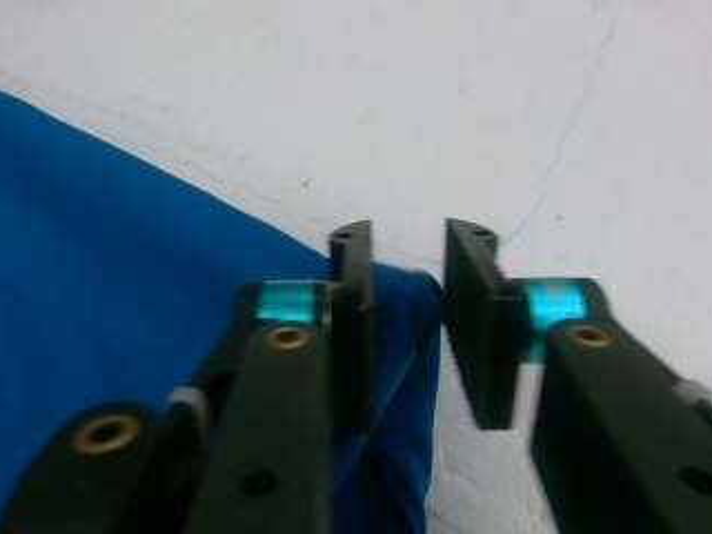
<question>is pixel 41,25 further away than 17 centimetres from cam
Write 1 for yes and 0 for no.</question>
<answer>1</answer>
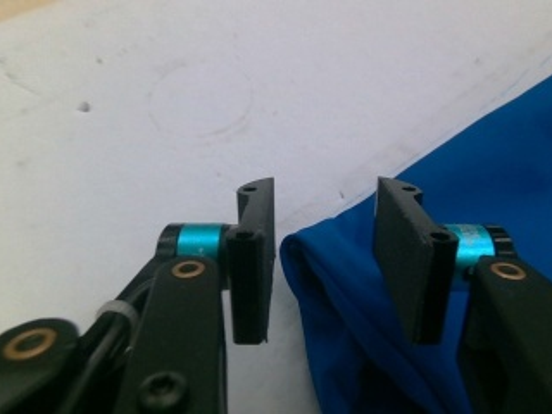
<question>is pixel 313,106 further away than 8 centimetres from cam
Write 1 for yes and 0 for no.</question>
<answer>1</answer>
